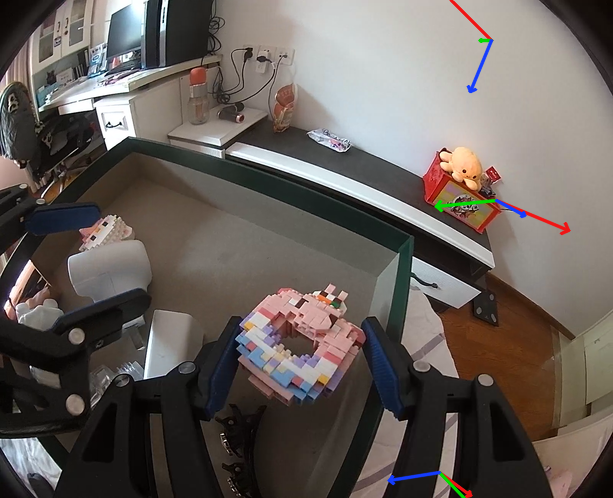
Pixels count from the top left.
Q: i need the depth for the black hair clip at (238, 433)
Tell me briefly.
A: Maybe 0.103 meters.
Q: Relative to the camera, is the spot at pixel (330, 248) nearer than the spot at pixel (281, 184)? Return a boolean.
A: False
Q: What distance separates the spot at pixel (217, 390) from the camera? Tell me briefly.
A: I'd estimate 0.071 meters.
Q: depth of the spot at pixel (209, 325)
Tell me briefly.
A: Roughly 0.147 meters.
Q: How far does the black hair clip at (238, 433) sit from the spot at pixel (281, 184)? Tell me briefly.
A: About 0.162 meters, straight-line.
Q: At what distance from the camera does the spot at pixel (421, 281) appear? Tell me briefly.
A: Maybe 0.942 meters.
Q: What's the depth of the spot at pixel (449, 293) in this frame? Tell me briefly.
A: The spot at pixel (449, 293) sits about 0.933 meters away.
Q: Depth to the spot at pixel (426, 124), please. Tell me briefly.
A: About 0.776 meters.
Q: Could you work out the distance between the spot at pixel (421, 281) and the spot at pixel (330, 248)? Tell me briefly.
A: Roughly 0.913 meters.
